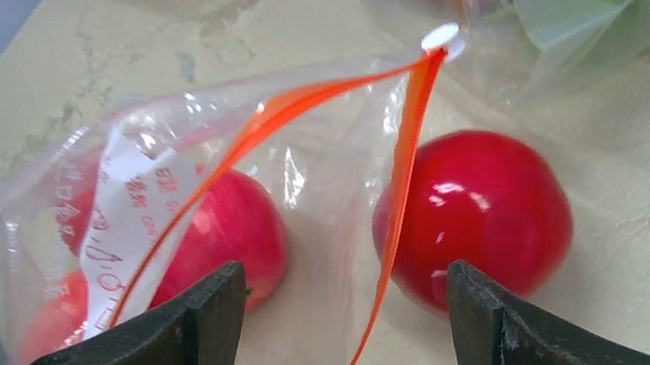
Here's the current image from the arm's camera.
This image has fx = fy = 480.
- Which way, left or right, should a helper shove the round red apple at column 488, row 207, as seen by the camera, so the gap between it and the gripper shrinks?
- left
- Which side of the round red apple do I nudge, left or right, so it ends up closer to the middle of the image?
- right
